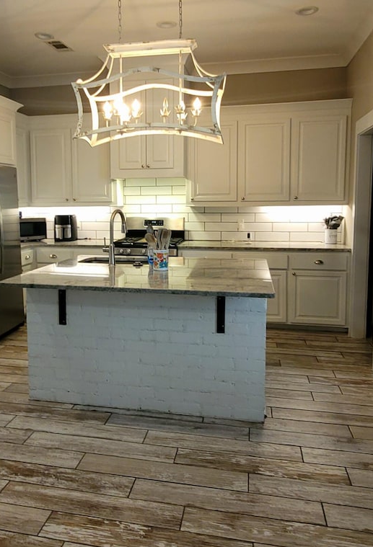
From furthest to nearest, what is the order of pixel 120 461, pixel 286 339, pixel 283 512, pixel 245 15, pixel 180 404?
pixel 286 339 → pixel 245 15 → pixel 180 404 → pixel 120 461 → pixel 283 512

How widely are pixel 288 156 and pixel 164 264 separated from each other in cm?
235

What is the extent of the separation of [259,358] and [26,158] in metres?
3.83

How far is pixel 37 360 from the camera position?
9.73ft

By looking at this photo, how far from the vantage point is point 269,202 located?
472 cm

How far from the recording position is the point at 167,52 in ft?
8.61

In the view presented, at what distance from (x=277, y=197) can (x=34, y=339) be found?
2.96 meters

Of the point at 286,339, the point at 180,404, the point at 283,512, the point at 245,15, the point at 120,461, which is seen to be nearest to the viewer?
the point at 283,512

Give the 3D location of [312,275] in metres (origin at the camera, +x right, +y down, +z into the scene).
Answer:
(1.30, 0.02, 4.50)

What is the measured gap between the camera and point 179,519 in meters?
1.90

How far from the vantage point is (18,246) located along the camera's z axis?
4441mm

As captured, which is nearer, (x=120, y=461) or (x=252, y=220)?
(x=120, y=461)

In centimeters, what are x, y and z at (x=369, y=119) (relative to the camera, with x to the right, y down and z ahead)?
(156, -132, 367)

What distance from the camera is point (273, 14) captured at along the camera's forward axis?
138 inches

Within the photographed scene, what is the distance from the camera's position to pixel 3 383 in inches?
130

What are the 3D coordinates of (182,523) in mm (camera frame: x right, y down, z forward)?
(-19, 1064, 1880)

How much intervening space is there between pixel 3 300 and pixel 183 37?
3.10 metres

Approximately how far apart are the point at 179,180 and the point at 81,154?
3.87 ft

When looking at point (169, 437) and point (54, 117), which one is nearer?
point (169, 437)

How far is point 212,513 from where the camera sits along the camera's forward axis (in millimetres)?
1941

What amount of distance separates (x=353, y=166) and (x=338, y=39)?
3.93 feet

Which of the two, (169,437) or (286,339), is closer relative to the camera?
(169,437)

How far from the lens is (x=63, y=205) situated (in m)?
5.11
